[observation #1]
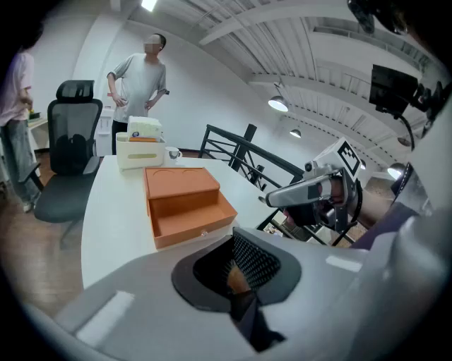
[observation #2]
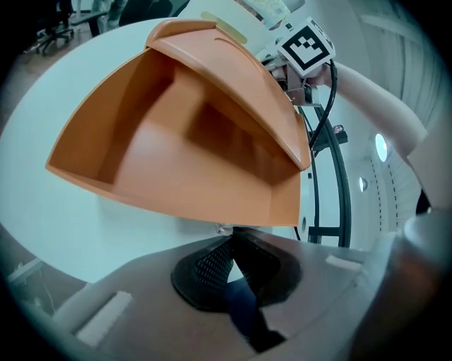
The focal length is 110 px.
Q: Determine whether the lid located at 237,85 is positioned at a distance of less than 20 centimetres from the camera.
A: Yep.
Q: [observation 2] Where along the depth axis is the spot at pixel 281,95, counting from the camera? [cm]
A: 15.0 centimetres.
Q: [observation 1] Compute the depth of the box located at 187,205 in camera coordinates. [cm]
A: 37.9 centimetres.
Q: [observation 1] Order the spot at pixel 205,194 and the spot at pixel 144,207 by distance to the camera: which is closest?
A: The spot at pixel 144,207.
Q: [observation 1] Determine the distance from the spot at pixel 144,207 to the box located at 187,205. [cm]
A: 15.3 centimetres.
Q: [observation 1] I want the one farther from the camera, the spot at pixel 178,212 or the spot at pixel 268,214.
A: The spot at pixel 268,214.
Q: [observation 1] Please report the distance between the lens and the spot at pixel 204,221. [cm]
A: 36.3 centimetres.
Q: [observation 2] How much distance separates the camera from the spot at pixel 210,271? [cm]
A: 6.5 centimetres.
